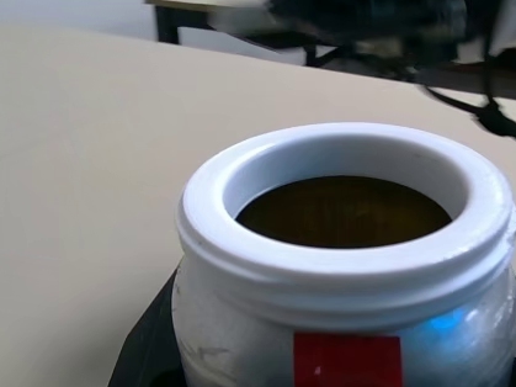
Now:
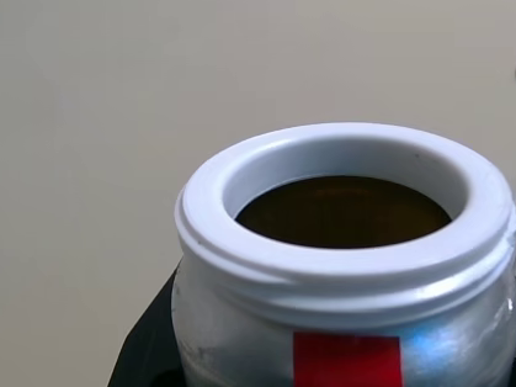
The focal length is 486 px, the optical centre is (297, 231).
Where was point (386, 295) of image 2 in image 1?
moved
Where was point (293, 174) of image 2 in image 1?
moved
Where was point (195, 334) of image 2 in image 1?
on the gripper
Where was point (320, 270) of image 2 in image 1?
moved
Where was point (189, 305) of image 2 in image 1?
on the gripper
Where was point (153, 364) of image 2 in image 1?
on the gripper
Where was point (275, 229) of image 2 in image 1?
moved
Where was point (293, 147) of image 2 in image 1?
moved
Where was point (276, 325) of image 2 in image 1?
on the gripper
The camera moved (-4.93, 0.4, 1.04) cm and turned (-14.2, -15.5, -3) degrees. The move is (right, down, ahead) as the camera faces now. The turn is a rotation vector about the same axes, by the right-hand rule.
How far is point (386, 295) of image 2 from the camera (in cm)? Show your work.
Same point in image 1: it moved, so can't triangulate
Depth ≈ 6.5 cm
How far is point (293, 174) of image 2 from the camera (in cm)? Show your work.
Same point in image 1: it moved, so can't triangulate
Depth ≈ 10.1 cm
